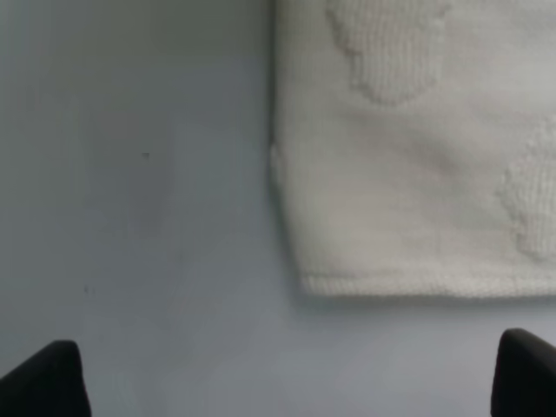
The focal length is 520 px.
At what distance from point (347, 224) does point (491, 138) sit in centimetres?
4.6

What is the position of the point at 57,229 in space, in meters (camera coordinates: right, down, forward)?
(-0.068, 0.005, 0.163)

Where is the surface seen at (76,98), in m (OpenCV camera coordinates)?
(-0.057, -0.032, 0.151)

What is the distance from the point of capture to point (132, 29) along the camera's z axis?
144 mm

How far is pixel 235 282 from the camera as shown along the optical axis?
164 mm

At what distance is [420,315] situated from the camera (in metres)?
0.164

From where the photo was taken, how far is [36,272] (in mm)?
169

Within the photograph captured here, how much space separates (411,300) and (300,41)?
0.275ft

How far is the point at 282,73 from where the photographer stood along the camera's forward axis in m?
0.141

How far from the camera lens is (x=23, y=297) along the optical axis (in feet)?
0.564

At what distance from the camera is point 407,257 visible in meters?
0.154

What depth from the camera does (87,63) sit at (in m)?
0.148

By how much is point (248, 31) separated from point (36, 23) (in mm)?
59

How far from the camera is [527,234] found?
0.153 m

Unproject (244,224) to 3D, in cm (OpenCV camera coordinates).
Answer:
(-0.9, 0.4, 15.8)

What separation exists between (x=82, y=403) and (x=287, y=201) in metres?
0.074

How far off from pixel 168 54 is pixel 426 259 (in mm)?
94

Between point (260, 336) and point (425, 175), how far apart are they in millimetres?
72
